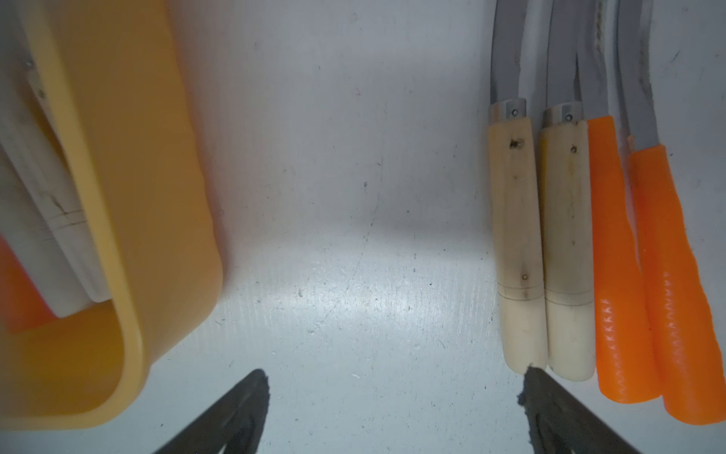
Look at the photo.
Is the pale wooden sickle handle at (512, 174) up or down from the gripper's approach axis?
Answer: up
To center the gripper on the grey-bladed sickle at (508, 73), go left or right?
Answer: right
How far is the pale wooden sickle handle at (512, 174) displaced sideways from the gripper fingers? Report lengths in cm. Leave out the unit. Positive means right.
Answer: +6.1
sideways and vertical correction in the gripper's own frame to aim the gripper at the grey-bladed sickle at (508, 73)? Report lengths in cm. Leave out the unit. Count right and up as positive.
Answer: [+5.9, +9.7]
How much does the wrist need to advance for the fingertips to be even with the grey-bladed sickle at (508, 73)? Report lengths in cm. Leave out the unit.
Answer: 7.5
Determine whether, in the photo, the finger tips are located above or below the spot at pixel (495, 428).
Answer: above
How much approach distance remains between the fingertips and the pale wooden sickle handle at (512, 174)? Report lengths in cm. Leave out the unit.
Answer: 5.5
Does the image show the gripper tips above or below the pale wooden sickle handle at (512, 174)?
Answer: below
